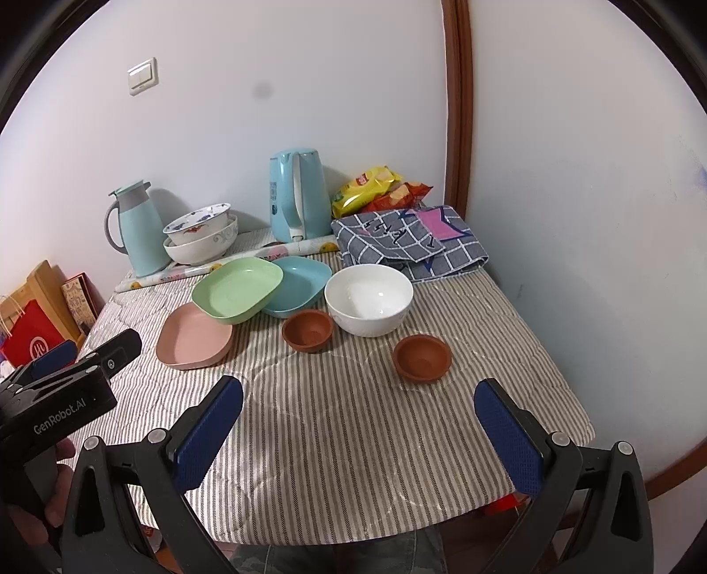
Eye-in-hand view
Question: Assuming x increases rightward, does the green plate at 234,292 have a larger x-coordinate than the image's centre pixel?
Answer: no

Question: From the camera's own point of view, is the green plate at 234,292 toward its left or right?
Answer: left

